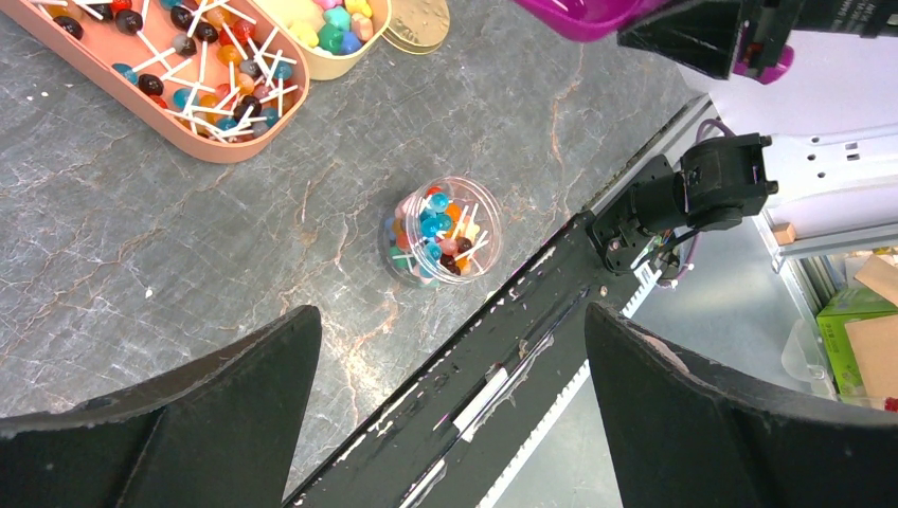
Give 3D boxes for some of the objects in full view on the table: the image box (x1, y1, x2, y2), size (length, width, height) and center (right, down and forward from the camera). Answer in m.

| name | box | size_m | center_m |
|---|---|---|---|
| clear jar | [380, 177, 502, 287] | [0.127, 0.085, 0.057] | [0.008, -0.020, 0.381] |

